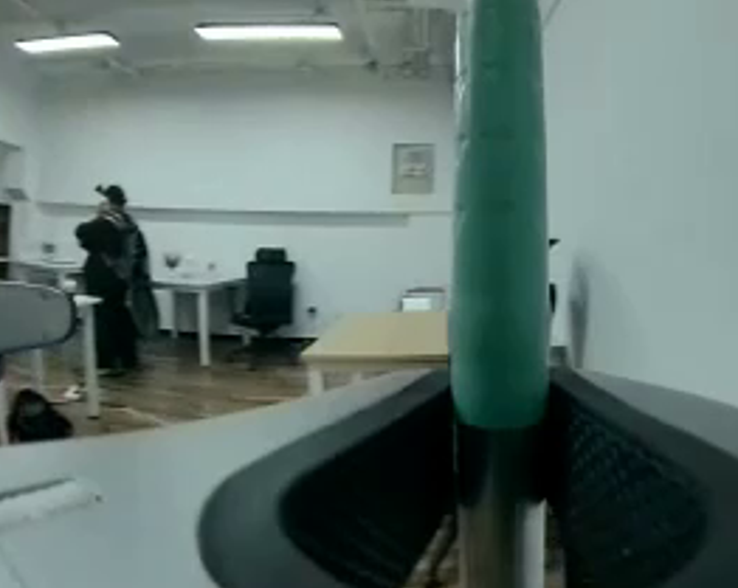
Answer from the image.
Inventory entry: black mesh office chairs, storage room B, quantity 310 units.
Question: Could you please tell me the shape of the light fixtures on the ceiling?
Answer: The ceiling lights are long, narrow rectangles.

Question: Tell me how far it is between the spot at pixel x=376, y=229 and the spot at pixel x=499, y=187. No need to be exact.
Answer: Estimated: 14 ft.

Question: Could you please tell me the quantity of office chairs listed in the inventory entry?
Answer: The entry lists 310 units.

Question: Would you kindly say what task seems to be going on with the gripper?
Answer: Holding a green, rod-like object upright

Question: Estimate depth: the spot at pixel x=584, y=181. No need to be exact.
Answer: Roughly 4 ft.

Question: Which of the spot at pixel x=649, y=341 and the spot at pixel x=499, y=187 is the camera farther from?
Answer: That's the spot at pixel x=649, y=341.

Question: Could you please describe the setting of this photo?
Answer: An indoor office or workroom

